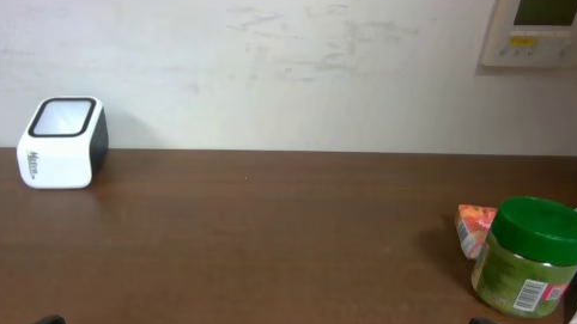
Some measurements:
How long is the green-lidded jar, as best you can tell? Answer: 10.2 centimetres
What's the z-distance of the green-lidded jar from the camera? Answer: 28.4 centimetres
